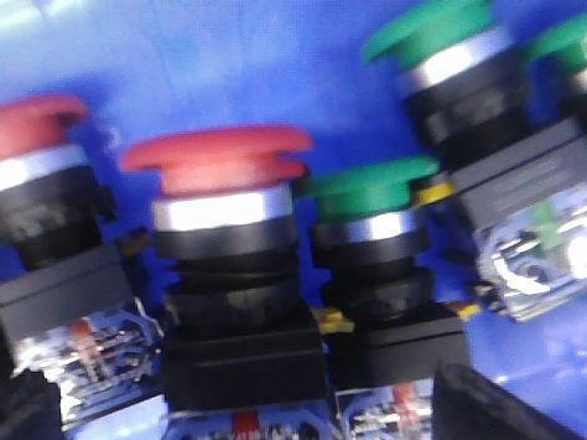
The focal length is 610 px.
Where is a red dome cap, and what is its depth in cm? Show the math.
Location: (29, 124)
Endpoints: (3, 105), (17, 156)
Size in pixels = sqrt((17 - 3)^2 + (156 - 105)^2) = 53 px
True size: about 1.1 cm
Distance from the camera = focal length * true size / size in pixels = 610 * 1.1 / 53 = 12.7 cm
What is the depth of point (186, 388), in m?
0.12
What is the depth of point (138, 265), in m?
0.15
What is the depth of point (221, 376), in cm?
11.4
